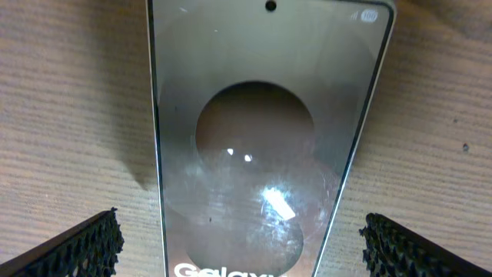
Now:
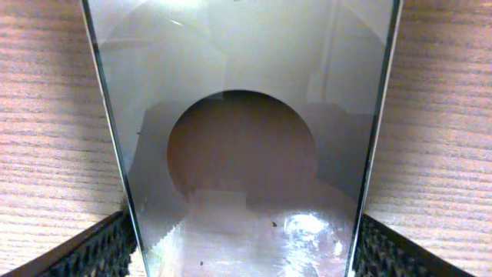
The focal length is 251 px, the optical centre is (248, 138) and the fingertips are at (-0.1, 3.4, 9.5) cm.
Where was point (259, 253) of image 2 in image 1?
[258, 214]
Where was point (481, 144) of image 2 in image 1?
[431, 142]
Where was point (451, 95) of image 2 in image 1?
[413, 102]
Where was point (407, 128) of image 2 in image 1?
[378, 124]
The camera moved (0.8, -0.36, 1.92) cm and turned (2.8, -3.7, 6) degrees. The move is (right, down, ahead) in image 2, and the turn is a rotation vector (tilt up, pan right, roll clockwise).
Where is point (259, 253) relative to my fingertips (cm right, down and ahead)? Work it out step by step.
Match in image 1: (258, 214)
Lens distortion: small
Corrected for the turn = (258, 214) rotated by (-2.8, 3.7, -6) degrees = (283, 226)
Disparity in y = 226 - 253 = -27 px
Pixels from centre = 226 - 138 = 88 px
Depth = (focal length * move down - pixels from centre * move ahead) / disparity = (251 * (-0.36) - 88 * 1.92) / (-27) = (-90.36 - 168.96) / (-27) = -259.32 / (-27) = 9.6 cm
Right of the camera = (x - centre x) * depth / focal length = (259 - 248) * 9.6 / 251 = 0.4 cm
Down from the camera = (y - centre y) * depth / focal length = (253 - 138) * 9.6 / 251 = 4.4 cm
Offset = (right, down, depth) - fingertips = (0.4, 4.4, 9.6) - (-0.1, 3.4, 9.5) = (0.5, 1.0, 0.1) cm
Between the fingers? yes
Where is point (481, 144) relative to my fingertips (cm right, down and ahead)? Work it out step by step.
Match in image 1: (431, 142)
Lens distortion: small
Corrected for the turn = (431, 142) rotated by (-2.8, 3.7, -6) degrees = (457, 134)
Disparity in x = 457 - 481 = -24 px
Pixels from centre = 457 - 248 = 209 px
Depth = (focal length * move right - pixels from centre * move ahead) / disparity = (251 * 0.8 - 209 * 1.92) / (-24) = (200.8 - 401.28) / (-24) = -200.48 / (-24) = 8.4 cm
Right of the camera: about 8.0 cm
Down from the camera: about 0.2 cm
Offset = (right, down, depth) - fingertips = (8.0, 0.2, 8.4) - (-0.1, 3.4, 9.5) = (8.1, -3.2, -1.1) cm
Between the fingers? no
